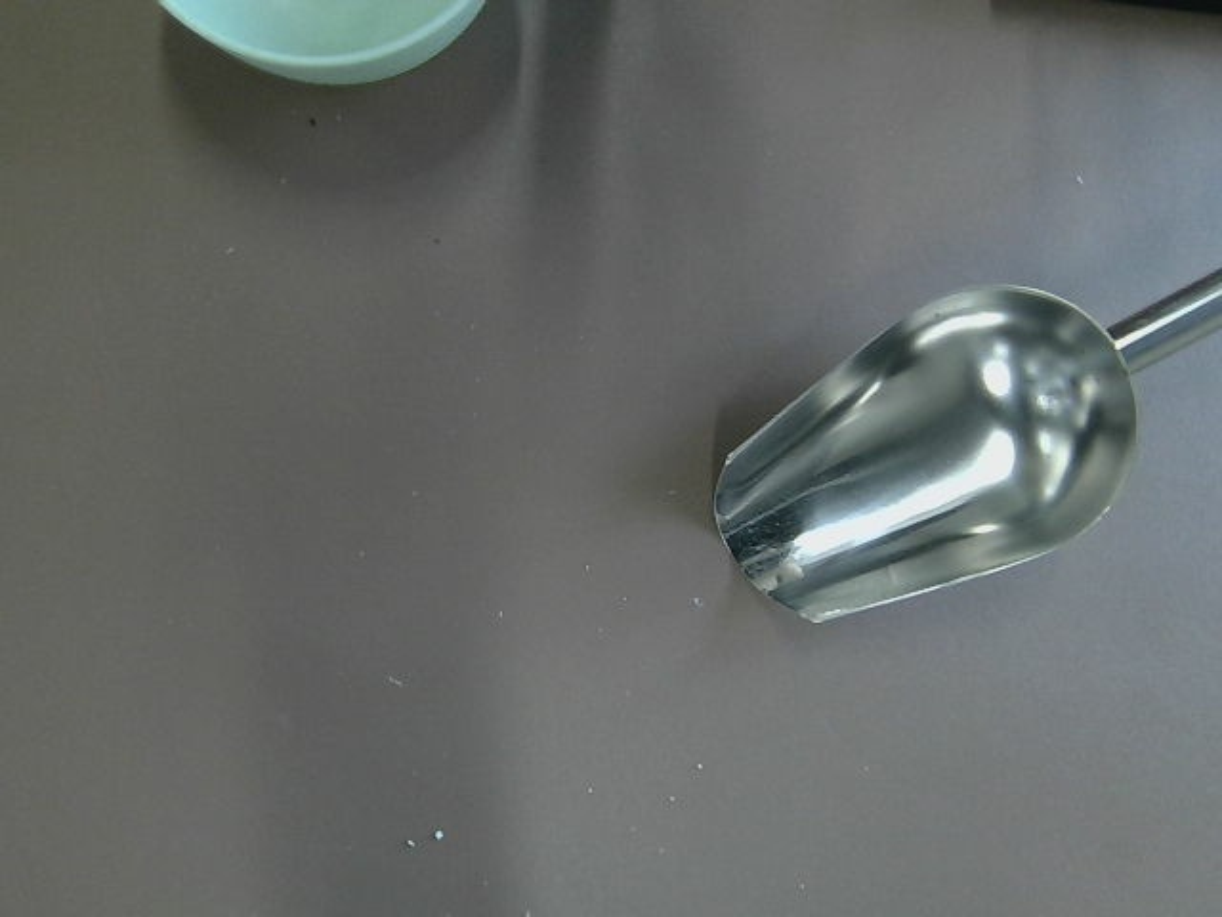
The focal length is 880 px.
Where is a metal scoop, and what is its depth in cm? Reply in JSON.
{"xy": [934, 447], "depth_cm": 32.1}
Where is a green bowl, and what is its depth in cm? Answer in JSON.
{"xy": [325, 29], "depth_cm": 32.8}
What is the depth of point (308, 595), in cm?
33.4
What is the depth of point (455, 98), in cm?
33.9
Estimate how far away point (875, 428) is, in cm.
32.2
